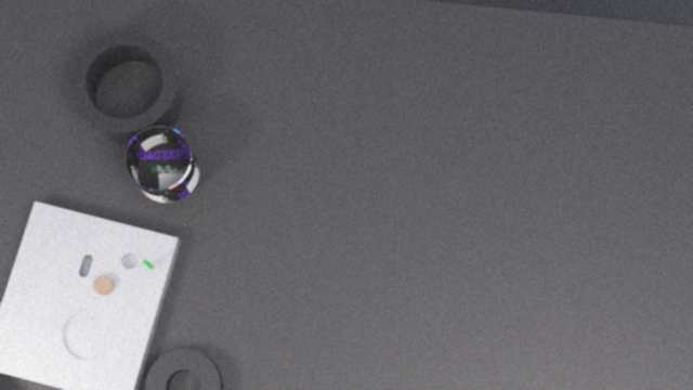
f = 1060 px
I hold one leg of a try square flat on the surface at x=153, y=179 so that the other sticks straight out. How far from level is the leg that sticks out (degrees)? 90
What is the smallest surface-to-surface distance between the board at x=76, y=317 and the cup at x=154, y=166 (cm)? 3.2
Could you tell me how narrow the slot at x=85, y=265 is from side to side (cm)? 1.0
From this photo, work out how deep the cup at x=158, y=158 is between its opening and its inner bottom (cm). 5.4
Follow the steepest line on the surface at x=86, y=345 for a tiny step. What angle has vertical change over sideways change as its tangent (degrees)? 0
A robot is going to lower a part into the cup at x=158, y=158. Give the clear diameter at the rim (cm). 6.2
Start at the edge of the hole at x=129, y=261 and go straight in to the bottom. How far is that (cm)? 1.0
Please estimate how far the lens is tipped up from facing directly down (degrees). 12
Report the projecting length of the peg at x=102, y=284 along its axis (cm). 0.8
